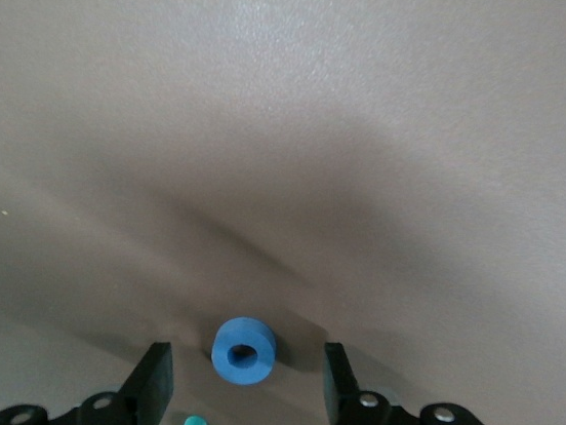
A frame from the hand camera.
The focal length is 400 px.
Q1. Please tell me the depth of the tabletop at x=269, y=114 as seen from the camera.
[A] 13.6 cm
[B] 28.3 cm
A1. A

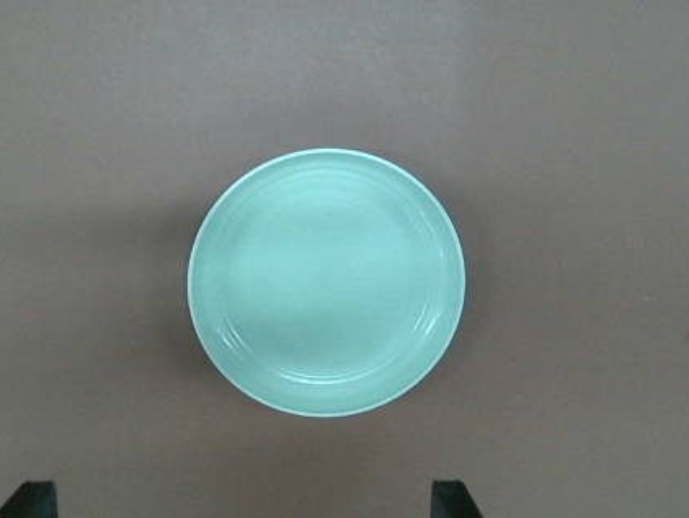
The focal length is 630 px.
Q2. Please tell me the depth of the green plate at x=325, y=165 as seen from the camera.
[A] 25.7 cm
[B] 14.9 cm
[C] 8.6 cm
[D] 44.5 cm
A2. D

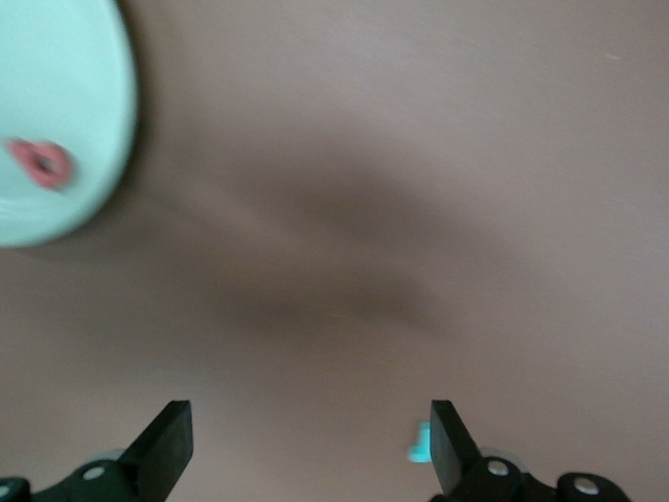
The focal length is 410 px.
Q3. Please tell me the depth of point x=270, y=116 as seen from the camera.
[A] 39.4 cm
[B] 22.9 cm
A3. B

